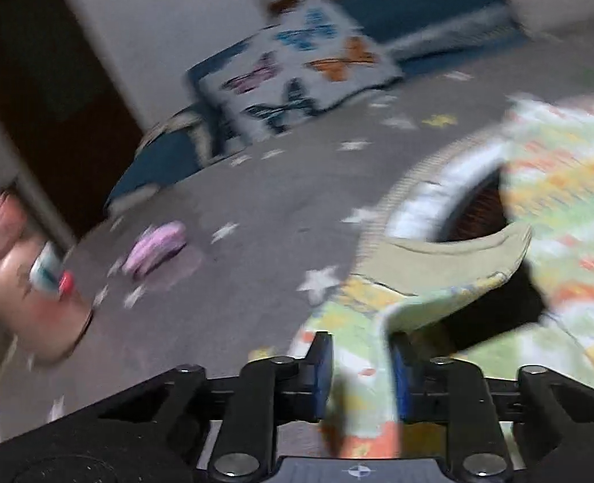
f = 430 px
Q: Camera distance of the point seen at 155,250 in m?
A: 0.381 m
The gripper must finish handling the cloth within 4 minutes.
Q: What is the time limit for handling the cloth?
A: 4 minutes
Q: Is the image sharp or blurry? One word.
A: Blurry
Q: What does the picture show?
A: A black gripper is at a colourful patterned cloth above a grey, star-printed surface, with a butterfly cushion in the background.
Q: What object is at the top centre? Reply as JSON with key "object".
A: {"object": "cushion"}
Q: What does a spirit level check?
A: Whether a surface is level
